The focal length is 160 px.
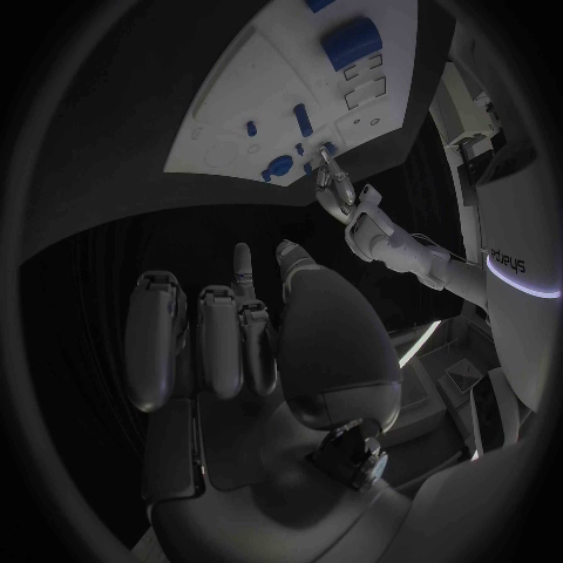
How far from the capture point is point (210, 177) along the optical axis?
0.293 meters

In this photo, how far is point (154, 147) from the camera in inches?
5.89

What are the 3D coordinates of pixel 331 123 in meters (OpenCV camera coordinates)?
(0.099, -0.229, 0.226)

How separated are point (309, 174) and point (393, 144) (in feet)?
0.954

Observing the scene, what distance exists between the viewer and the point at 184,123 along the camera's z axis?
0.141 m

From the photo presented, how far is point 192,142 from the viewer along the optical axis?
17.8cm

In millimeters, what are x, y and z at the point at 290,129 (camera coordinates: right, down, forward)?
(23, -205, 223)

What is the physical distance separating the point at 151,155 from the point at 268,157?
219 millimetres

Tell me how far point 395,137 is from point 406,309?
1.053m

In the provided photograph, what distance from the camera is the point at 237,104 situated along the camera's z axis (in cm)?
14.2

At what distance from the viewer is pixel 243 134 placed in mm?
201

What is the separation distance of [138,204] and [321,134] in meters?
0.386

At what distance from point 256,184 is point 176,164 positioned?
0.235 m

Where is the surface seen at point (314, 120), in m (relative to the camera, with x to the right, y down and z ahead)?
(0.064, -0.217, 0.212)

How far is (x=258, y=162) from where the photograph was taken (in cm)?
29.9

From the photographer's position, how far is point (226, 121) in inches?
6.43

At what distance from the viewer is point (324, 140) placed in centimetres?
27.0

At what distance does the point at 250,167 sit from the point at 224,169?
0.189 feet
